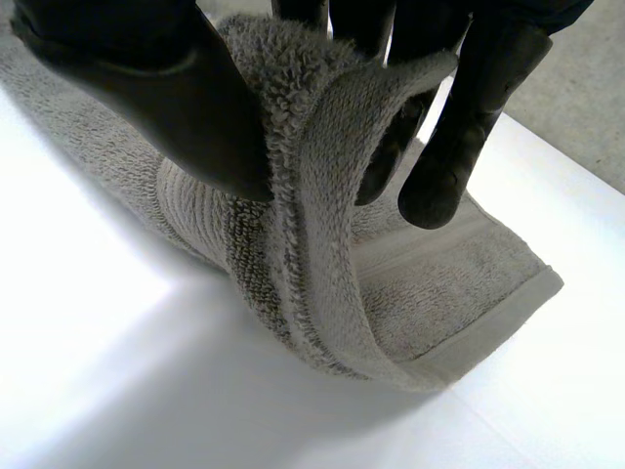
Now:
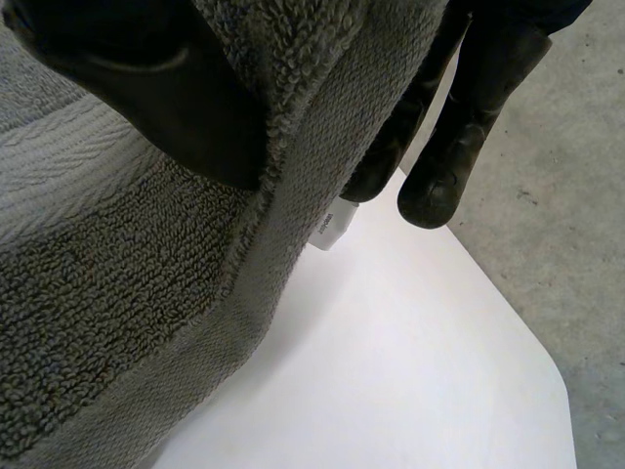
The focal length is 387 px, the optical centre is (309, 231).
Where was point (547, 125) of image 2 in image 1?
out of view
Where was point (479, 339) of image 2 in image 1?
out of view
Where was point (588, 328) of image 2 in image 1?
out of view
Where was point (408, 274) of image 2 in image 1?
[564, 215]
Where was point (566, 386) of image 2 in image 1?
out of view
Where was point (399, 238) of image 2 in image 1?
[546, 187]
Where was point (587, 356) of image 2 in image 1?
out of view
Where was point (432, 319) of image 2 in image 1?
[599, 249]
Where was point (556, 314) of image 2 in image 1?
out of view
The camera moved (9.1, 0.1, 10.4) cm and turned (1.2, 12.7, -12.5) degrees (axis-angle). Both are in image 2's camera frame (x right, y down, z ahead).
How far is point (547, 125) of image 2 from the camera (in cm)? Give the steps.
Same point in image 1: out of view, so can't triangulate
Depth ~ 47.3 cm
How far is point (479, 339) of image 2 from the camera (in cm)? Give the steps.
Same point in image 1: out of view, so can't triangulate
Depth ~ 43.6 cm
